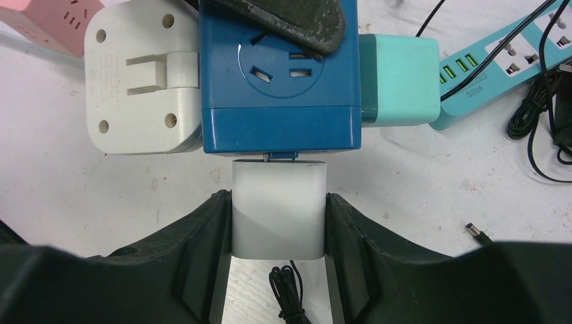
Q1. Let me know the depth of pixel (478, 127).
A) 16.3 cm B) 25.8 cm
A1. B)

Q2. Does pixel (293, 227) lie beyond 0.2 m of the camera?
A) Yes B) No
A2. B)

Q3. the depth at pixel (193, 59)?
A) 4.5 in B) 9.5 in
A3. A)

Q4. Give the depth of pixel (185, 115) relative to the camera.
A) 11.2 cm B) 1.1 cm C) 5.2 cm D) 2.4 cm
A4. A)

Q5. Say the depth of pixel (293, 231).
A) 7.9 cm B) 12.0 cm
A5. B)

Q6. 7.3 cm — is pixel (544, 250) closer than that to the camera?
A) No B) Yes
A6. B)

